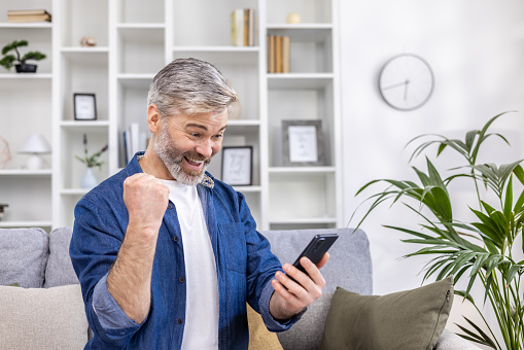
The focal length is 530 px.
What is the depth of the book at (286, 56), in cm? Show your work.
Opposite edges: (286, 36), (286, 73)
Physical size ≈ 22.5 cm
Size in the image = 73 - 36 = 37 px
Depth = focal length · physical size / size in the image = 530 · 22.5 / 37 = 322.3 cm
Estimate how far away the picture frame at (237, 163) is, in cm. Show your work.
Opposite edges: (237, 146), (237, 186)
Physical size ≈ 24.3 cm
Size in the image = 186 - 146 = 40 px
Depth = focal length · physical size / size in the image = 530 · 24.3 / 40 = 322.0 cm
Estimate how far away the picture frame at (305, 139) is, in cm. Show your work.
Opposite edges: (302, 119), (302, 165)
Physical size ≈ 27.9 cm
Size in the image = 165 - 119 = 46 px
Depth = focal length · physical size / size in the image = 530 · 27.9 / 46 = 321.5 cm
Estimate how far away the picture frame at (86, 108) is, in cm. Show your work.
Opposite edges: (85, 93), (85, 120)
Physical size ≈ 16.5 cm
Size in the image = 120 - 93 = 27 px
Depth = focal length · physical size / size in the image = 530 · 16.5 / 27 = 323.9 cm
